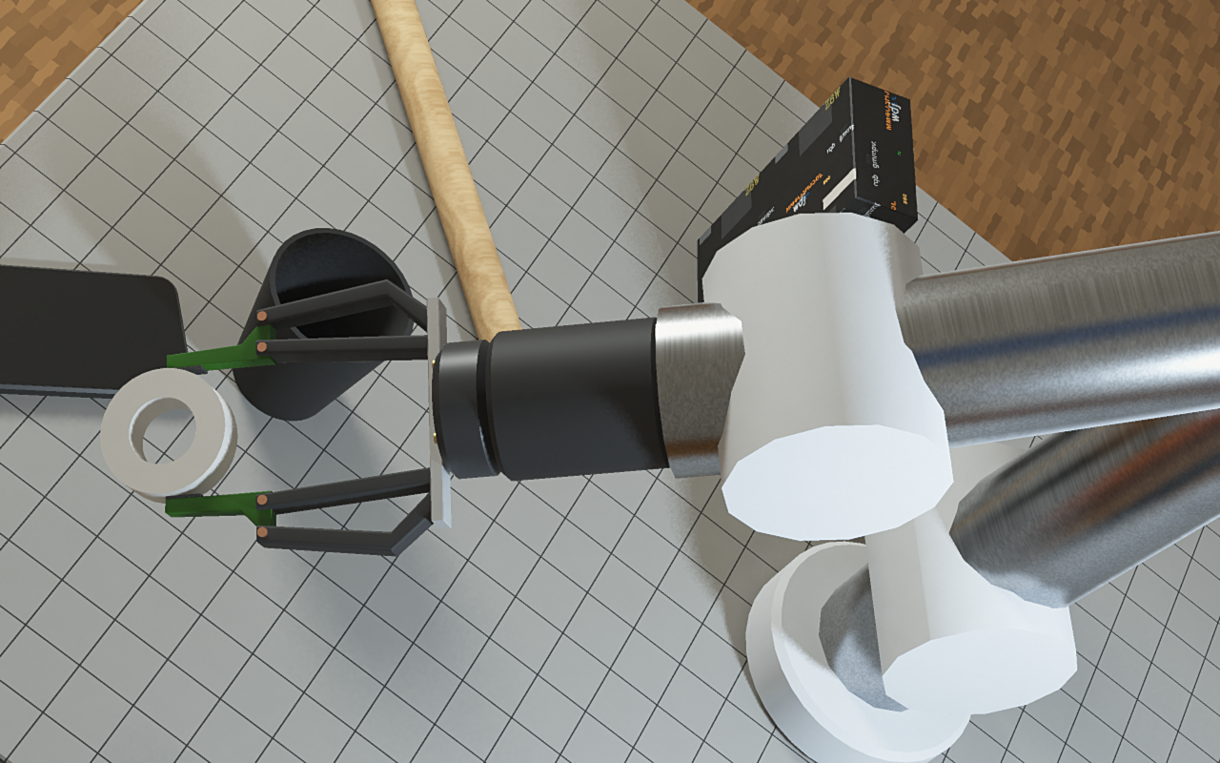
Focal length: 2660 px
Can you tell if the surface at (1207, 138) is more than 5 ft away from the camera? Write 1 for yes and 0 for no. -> 1
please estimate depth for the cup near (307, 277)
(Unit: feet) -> 4.5 ft
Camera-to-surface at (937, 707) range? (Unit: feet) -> 4.6 ft
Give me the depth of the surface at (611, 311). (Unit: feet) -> 5.0 ft
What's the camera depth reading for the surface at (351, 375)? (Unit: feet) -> 4.4 ft
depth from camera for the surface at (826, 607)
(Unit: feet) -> 4.7 ft
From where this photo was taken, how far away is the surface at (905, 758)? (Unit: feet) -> 4.7 ft
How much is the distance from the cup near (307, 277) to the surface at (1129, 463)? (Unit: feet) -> 1.4 ft
